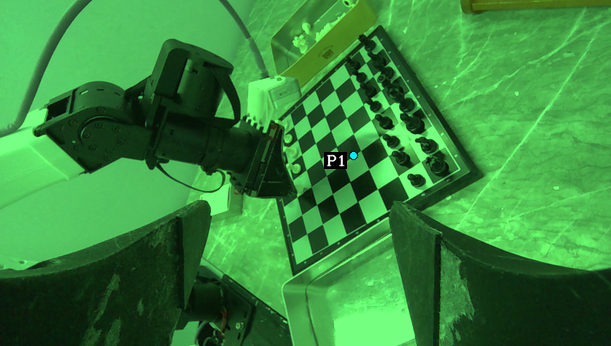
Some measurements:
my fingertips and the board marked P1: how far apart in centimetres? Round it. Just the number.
30

